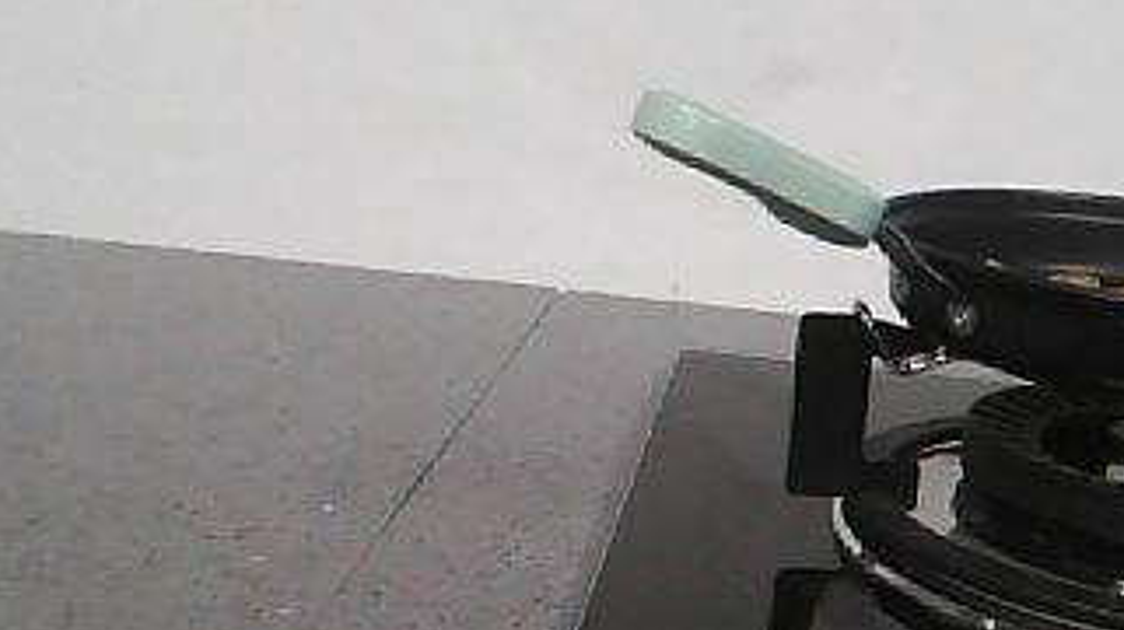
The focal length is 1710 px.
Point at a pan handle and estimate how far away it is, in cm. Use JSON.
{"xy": [754, 169], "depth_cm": 38.2}
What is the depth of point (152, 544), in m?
0.438
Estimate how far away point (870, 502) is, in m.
0.461
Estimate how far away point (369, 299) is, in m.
0.700
